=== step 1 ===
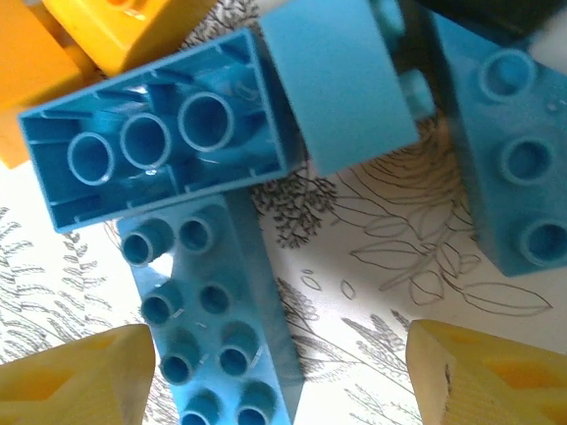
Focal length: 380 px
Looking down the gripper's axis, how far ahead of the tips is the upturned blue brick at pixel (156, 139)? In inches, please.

Around 0.9 in

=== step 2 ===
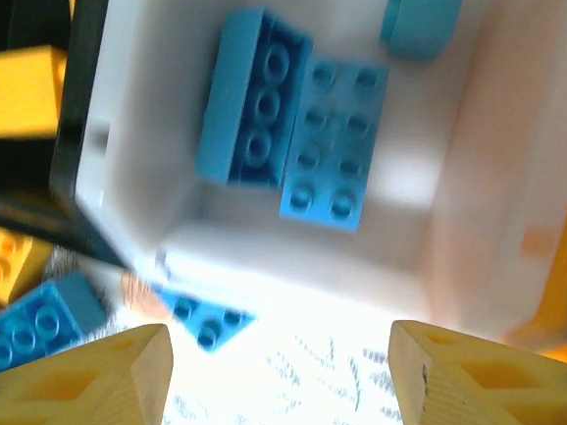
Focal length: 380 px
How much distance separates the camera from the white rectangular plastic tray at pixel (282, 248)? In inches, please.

Around 6.3 in

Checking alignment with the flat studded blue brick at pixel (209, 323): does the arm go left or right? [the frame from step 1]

Left

